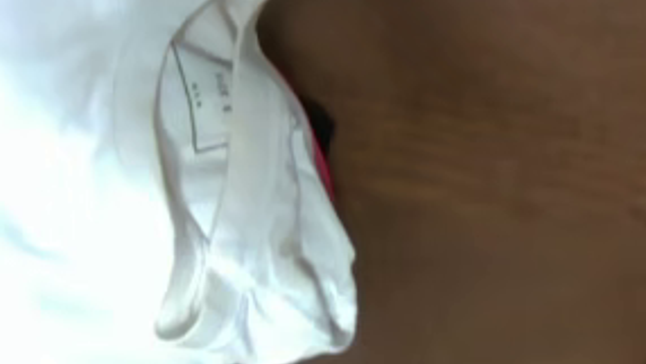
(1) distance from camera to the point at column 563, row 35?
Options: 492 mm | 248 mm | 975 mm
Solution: 492 mm
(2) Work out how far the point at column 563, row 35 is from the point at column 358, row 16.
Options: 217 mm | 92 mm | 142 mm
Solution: 142 mm
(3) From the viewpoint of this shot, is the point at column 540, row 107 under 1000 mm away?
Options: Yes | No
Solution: Yes
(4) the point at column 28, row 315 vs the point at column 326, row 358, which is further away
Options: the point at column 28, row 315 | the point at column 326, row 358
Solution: the point at column 326, row 358
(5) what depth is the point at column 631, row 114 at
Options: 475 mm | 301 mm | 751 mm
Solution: 475 mm
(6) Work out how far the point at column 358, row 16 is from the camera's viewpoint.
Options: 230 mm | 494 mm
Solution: 494 mm
